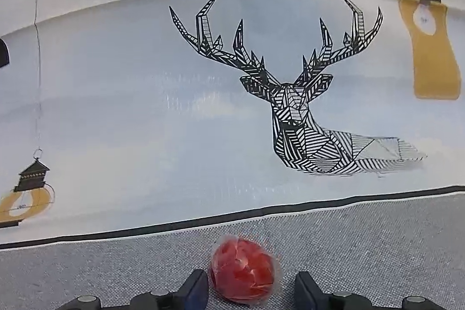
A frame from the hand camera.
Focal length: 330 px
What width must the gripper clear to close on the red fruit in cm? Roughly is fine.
Approximately 3 cm.
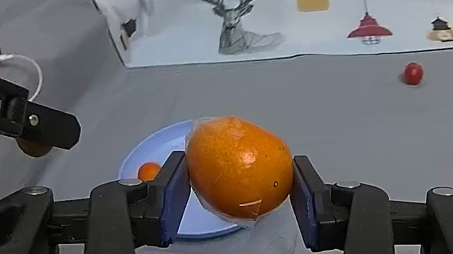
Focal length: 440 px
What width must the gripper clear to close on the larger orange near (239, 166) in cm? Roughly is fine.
Approximately 4 cm.
